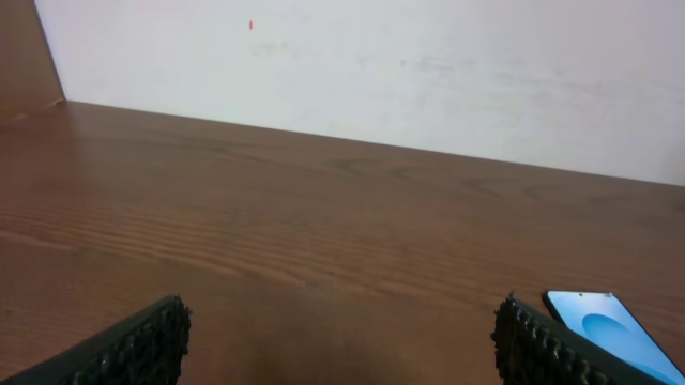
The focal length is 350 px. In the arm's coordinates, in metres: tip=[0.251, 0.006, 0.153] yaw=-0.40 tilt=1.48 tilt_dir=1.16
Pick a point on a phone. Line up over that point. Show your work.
Phone: at (593, 313)
Going straight down, the gripper lands: below the image
Gap right in the image ≈ 0.249 m
Gap up in the image ≈ 0.150 m
Image right, in the arm's axes = (cos(yaw), sin(yaw)) = (cos(-0.40), sin(-0.40)) = (0.921, -0.389)
Image up, in the arm's axes = (-sin(yaw), cos(yaw)) = (0.389, 0.921)
Move = gap right × image right + gap up × image up = 0.249 × (0.921, -0.389) + 0.150 × (0.389, 0.921) = (0.288, 0.041) m
Target = tip + move = (0.251, 0.006) + (0.288, 0.041) = (0.539, 0.047) m
Length of the move = √(0.288² + 0.041²) = 0.291 m
Lined up before the move (within 0.02 m)? 0.291 ≥ 0.02, so no
